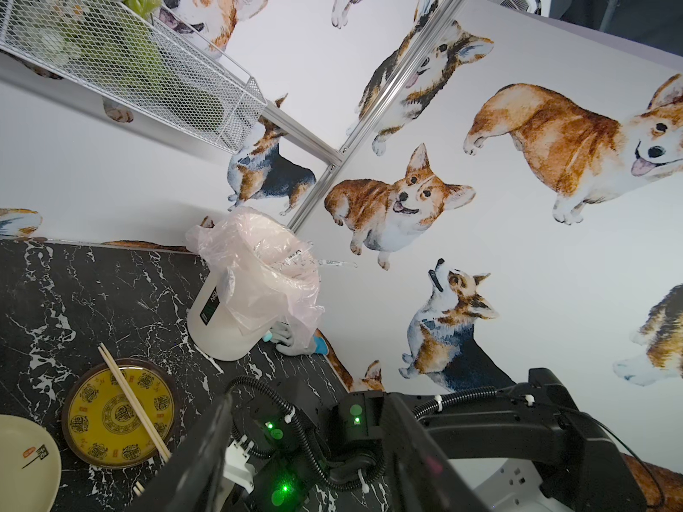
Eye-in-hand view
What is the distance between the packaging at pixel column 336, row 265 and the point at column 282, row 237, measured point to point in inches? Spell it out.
Thirteen inches
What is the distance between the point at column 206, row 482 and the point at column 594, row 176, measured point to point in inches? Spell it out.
Thirty-two inches
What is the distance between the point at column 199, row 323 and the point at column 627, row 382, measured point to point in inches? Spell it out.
Thirty-two inches
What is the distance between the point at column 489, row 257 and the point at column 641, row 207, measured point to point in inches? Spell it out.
Ten inches
